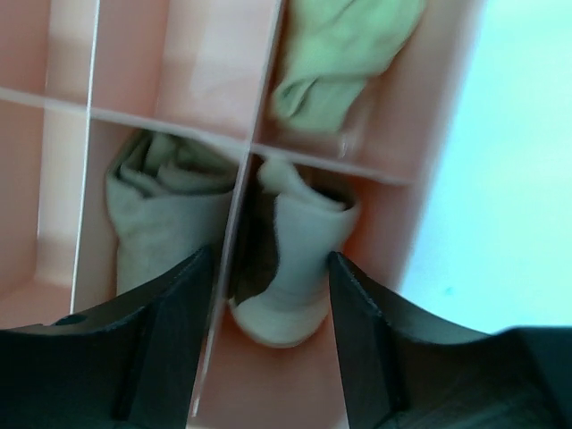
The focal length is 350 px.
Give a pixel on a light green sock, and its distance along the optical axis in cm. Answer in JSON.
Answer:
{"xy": [340, 54], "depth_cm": 14.2}

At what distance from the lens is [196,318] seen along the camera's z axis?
0.397 feet

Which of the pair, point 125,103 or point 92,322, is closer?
point 92,322

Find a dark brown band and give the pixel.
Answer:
(260,246)

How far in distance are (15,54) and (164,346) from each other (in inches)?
6.65

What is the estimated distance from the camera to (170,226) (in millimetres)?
142

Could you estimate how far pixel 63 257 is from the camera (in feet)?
0.687

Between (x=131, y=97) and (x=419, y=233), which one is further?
(x=419, y=233)

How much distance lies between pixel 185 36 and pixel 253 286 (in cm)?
13.3

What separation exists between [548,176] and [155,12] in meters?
0.231

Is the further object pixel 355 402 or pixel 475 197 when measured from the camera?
pixel 475 197

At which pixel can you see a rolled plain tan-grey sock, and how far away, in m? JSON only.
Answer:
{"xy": [165, 214], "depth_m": 0.140}

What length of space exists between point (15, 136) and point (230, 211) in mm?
132

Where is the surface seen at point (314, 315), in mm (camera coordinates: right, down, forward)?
(13, 44, 156)

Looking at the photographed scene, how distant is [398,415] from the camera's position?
2.60 inches

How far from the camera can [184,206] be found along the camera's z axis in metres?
0.139

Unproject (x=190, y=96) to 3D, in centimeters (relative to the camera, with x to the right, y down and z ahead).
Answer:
(-5.1, -6.5, 18.8)

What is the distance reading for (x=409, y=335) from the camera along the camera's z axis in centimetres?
6.2

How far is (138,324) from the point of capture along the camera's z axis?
0.075 meters

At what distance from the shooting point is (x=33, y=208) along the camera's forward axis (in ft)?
0.656
